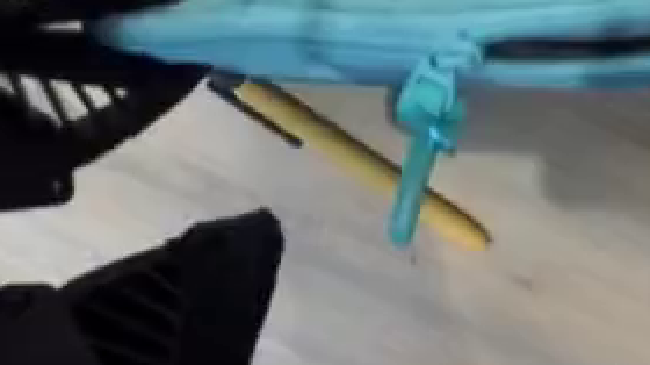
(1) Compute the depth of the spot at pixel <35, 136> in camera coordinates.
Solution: around 235 mm
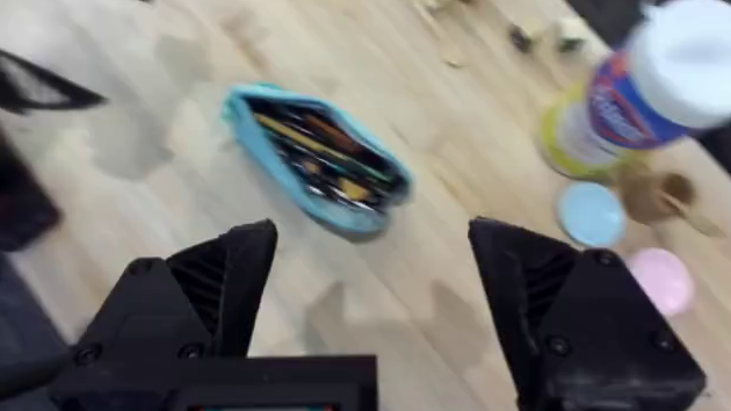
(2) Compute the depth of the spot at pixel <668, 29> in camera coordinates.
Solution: around 345 mm
